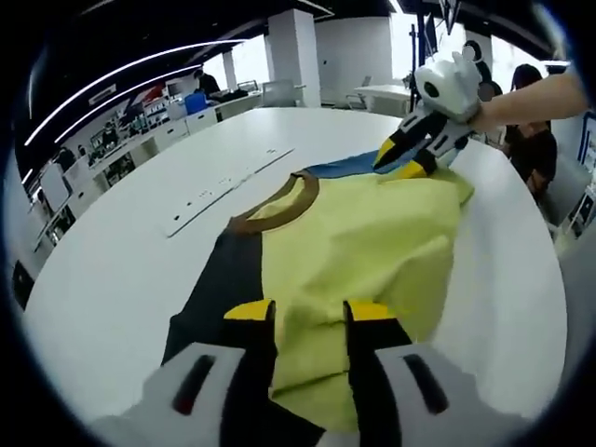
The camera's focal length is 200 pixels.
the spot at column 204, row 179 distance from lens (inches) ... 13.3
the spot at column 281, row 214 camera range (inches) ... 8.9
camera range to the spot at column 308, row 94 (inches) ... 142.7
